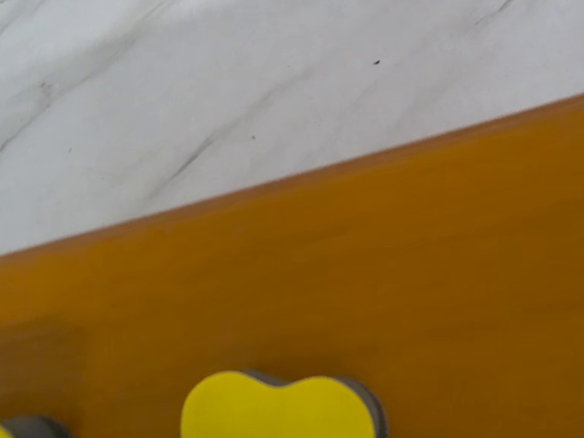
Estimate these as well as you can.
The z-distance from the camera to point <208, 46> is 29.7 cm.
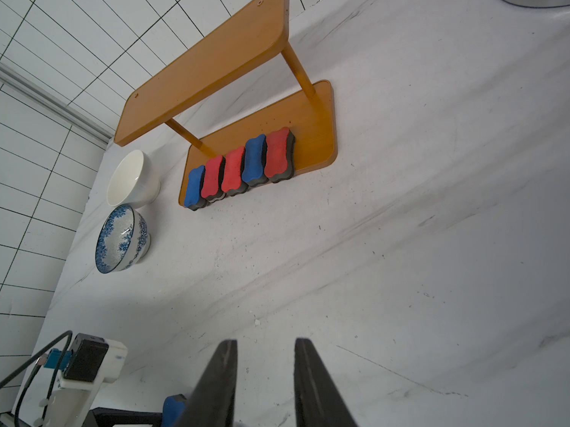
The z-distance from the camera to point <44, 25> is 52.2 cm.
